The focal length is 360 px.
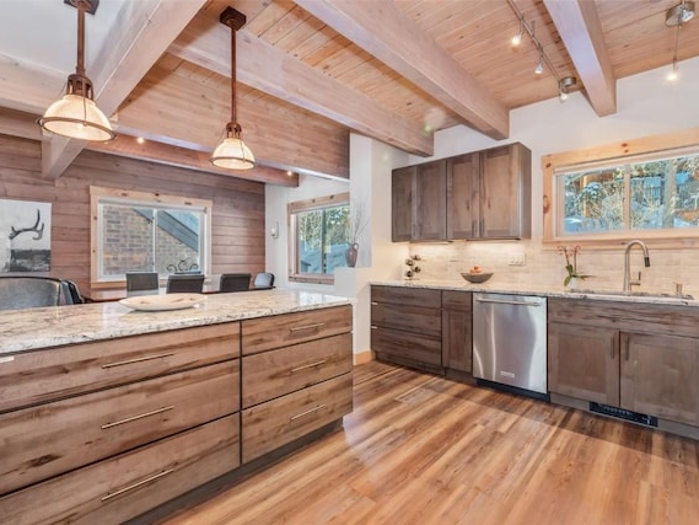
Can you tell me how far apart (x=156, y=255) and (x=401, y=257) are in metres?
3.66

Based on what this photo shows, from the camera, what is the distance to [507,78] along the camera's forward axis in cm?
303

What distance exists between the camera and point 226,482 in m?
1.85

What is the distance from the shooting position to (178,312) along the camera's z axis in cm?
180

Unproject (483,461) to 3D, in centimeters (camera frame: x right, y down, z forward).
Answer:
(77, 114, 203)

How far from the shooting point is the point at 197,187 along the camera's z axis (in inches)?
225

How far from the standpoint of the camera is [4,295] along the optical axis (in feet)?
6.88

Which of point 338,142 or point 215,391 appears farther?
point 338,142

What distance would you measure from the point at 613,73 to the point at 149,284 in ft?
17.1

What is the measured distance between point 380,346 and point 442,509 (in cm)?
229

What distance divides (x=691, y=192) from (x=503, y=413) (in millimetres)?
2283

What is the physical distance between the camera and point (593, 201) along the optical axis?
10.5 feet

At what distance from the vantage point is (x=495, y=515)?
1614 mm

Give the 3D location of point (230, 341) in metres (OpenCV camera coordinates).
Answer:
(-0.58, 0.39, 1.76)

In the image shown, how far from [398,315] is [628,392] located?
1.96 m

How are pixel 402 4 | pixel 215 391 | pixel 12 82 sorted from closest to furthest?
pixel 215 391, pixel 402 4, pixel 12 82

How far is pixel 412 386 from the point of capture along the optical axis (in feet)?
10.6

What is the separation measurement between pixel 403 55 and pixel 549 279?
2441 mm

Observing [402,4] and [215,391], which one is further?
[402,4]

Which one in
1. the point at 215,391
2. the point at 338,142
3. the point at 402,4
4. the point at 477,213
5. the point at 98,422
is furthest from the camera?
the point at 338,142

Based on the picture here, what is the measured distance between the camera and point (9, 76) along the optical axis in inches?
101

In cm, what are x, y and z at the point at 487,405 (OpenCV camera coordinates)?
(110, 114, 282)

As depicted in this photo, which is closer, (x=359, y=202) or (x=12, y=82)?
(x=12, y=82)
